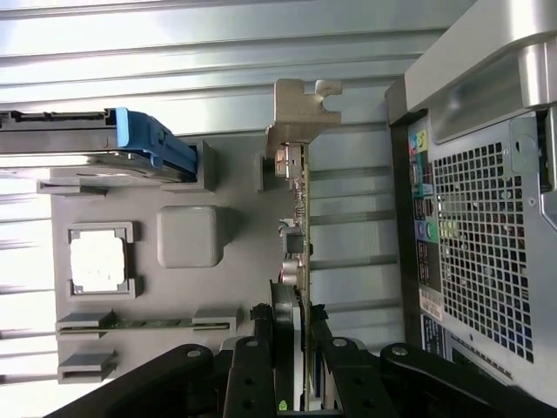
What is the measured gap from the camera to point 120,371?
296 millimetres

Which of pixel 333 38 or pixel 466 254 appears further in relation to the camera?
pixel 333 38

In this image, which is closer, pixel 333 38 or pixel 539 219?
pixel 539 219

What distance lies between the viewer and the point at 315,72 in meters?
0.303

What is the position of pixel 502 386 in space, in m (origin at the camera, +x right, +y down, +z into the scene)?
(0.055, 0.043, 0.083)

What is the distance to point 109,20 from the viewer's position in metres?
0.302

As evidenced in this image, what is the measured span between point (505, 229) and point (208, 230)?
0.154 m

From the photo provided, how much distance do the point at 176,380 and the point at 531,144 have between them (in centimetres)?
17.0

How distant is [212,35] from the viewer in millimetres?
302

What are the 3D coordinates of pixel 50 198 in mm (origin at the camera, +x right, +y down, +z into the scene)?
(-203, -13, 302)

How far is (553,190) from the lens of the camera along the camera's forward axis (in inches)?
6.03

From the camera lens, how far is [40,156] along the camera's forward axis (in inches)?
5.77

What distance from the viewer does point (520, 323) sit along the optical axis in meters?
0.171

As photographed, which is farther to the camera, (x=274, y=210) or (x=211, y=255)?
(x=274, y=210)

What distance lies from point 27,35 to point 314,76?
0.258 metres

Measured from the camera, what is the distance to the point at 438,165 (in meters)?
0.241

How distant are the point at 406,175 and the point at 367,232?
5.9 centimetres
